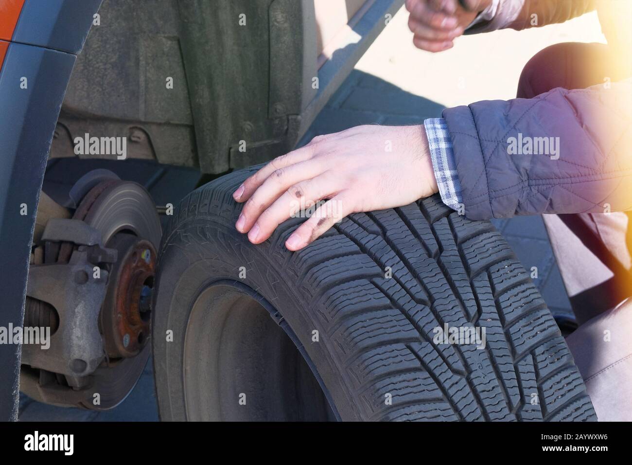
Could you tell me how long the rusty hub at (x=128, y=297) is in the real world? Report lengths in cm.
14.9 centimetres
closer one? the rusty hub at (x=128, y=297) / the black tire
The black tire
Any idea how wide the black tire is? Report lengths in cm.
18.2 centimetres
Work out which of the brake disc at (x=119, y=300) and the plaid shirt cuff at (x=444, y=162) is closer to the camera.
The plaid shirt cuff
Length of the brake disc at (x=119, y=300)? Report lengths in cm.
28.2 centimetres
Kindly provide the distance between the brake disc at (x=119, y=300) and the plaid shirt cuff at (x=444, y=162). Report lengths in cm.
49.0 centimetres
